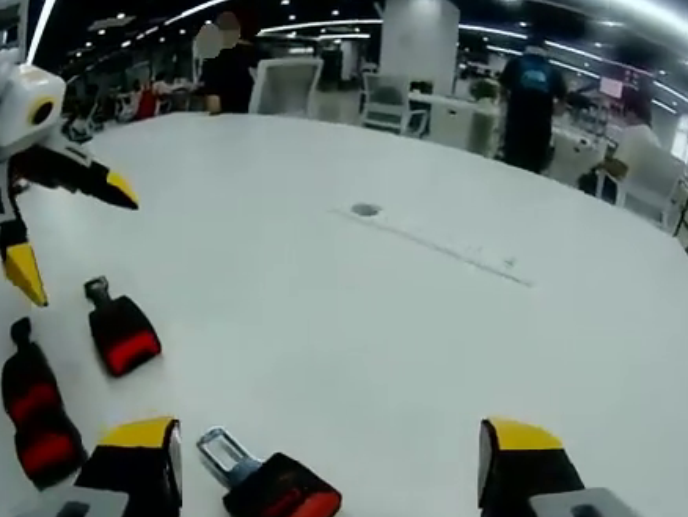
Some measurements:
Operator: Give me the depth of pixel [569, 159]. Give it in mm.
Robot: 2187
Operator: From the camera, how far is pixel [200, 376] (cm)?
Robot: 22.3
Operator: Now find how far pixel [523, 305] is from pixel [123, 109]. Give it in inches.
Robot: 210.3
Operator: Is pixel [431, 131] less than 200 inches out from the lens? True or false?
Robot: True.
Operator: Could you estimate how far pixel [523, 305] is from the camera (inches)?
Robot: 13.4
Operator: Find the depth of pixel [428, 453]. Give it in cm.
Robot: 18.7
